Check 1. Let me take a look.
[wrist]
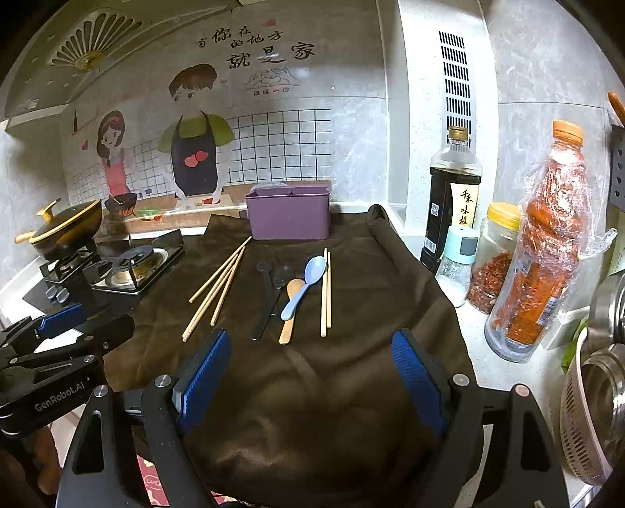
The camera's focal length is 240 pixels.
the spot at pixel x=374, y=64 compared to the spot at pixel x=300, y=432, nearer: spot at pixel x=300, y=432
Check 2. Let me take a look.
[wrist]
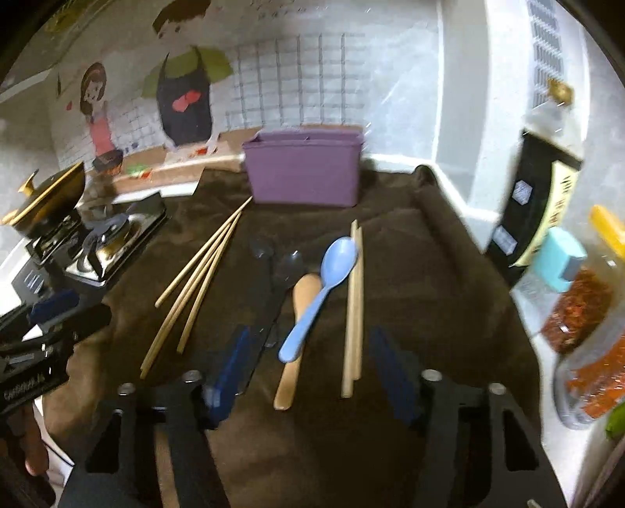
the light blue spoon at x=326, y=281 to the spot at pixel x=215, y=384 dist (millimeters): 189
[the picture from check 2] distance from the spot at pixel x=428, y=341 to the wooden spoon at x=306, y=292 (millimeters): 128
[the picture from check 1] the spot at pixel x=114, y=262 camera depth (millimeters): 433
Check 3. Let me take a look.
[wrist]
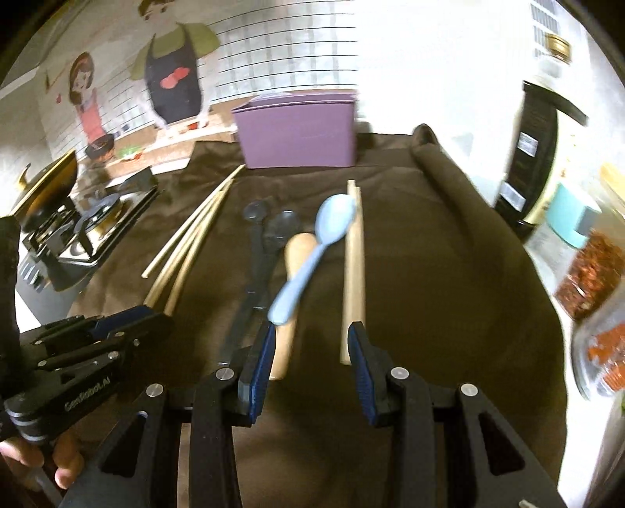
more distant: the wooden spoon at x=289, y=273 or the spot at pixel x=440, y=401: wooden spoon at x=289, y=273
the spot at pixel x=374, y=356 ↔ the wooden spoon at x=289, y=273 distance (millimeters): 132
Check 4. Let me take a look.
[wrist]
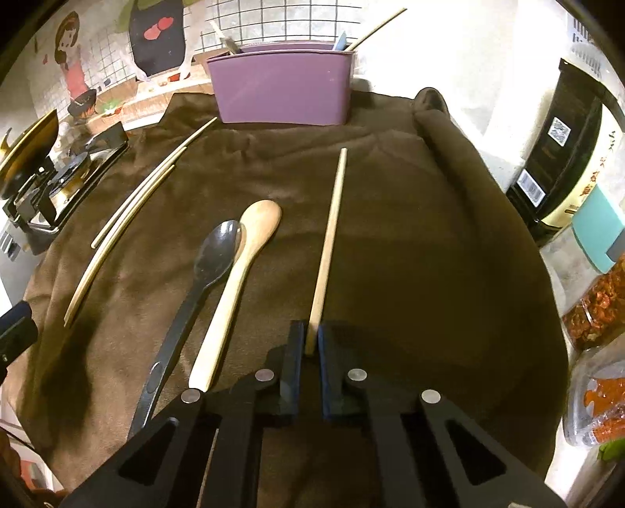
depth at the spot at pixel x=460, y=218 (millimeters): 174
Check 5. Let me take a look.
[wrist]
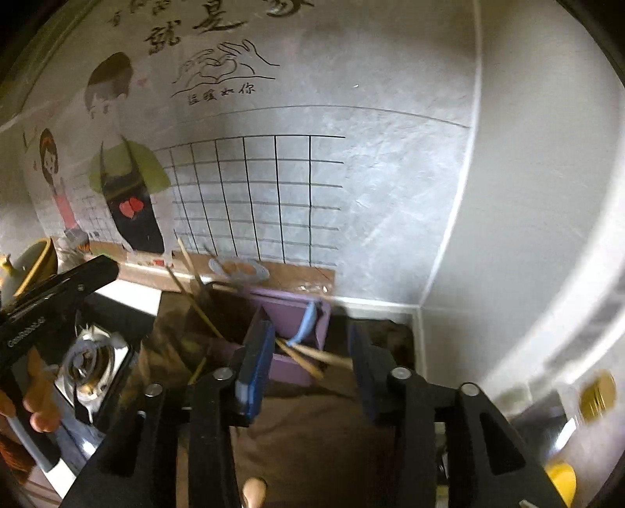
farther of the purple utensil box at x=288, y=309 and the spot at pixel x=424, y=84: purple utensil box at x=288, y=309
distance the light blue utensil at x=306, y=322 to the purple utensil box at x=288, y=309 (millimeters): 37
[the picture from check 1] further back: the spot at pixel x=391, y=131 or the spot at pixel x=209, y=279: spot at pixel x=391, y=131
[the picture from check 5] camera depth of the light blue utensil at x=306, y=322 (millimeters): 295
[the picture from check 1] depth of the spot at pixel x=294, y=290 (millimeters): 373
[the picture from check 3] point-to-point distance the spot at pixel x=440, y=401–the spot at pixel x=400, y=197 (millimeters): 255
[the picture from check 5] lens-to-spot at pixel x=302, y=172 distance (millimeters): 273
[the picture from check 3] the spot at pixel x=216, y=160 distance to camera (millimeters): 401
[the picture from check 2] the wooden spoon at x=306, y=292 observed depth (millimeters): 241
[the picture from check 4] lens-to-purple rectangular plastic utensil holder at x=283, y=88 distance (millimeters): 230
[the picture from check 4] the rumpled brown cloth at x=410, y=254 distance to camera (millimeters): 157
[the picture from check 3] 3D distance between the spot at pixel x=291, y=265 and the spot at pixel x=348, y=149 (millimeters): 208
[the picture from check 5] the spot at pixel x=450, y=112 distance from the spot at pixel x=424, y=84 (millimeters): 41
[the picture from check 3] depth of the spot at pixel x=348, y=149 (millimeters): 315
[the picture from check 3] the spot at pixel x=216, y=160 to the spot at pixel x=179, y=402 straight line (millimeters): 439
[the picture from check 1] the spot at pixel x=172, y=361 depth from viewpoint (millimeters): 249
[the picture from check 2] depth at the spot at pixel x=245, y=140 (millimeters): 458
